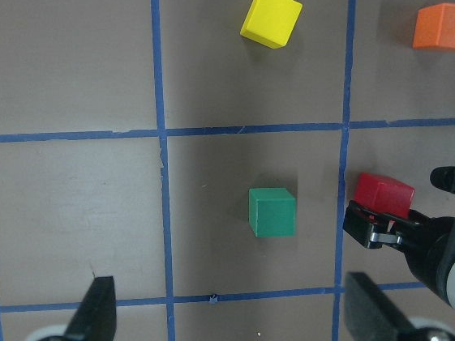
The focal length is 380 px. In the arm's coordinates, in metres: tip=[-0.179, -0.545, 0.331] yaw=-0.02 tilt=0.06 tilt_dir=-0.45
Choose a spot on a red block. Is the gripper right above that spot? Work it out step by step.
Red block: at (382, 194)
Spot straight below the gripper: (194, 156)
Offset right in the picture ≈ 0.229 m
Offset up in the picture ≈ -0.047 m
Picture right, in the arm's axes = (cos(yaw), sin(yaw)) = (cos(-0.02), sin(-0.02)) = (1.000, -0.020)
Picture up, in the arm's axes = (-sin(yaw), cos(yaw)) = (0.020, 1.000)
Move = offset right * picture right + offset up * picture up = 0.229 * (1.000, -0.020) + (-0.047) * (0.020, 1.000) = (0.228, -0.052) m
Target = tip + move = (-0.179, -0.545) + (0.228, -0.052) = (0.049, -0.597) m
Length of the move = sqrt(0.228^2 + (-0.052)^2) = 0.234 m
Lined up (within 0.02 m)? 0.234 >= 0.02, so no
